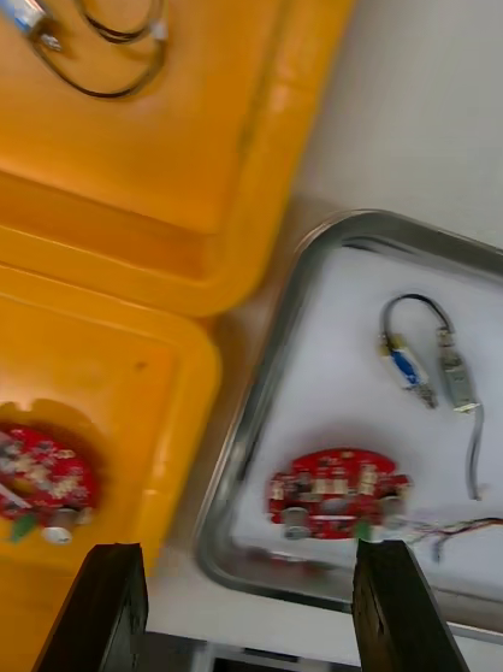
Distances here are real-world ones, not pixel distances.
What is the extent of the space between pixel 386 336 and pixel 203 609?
0.261 metres

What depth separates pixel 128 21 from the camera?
0.207 meters

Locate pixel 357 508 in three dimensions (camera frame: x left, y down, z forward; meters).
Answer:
(-0.070, 0.114, 0.311)

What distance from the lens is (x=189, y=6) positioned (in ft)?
0.674

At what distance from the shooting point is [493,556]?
13.47 inches

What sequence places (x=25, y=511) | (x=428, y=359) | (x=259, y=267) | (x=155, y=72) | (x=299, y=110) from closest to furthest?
1. (x=299, y=110)
2. (x=259, y=267)
3. (x=155, y=72)
4. (x=428, y=359)
5. (x=25, y=511)

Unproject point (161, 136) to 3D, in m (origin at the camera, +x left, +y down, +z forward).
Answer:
(0.043, -0.096, 0.227)

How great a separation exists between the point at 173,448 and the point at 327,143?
0.542 ft

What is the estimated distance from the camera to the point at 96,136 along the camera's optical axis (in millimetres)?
226

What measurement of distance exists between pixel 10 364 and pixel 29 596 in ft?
0.642

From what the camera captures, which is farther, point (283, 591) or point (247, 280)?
point (283, 591)

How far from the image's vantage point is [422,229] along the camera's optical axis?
0.218 meters

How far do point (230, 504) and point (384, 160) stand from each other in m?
0.215

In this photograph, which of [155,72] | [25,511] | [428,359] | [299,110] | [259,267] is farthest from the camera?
[25,511]

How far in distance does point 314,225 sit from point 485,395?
5.91 inches

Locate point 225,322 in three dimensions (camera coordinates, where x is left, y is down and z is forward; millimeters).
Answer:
(15, -8, 269)

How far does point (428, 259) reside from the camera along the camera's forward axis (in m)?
0.252

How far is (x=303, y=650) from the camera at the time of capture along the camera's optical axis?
15.31 inches

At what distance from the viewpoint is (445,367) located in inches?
10.71

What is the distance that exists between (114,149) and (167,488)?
0.167 m

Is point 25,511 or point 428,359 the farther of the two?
point 25,511

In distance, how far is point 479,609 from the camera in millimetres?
348

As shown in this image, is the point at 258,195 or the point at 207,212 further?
the point at 207,212
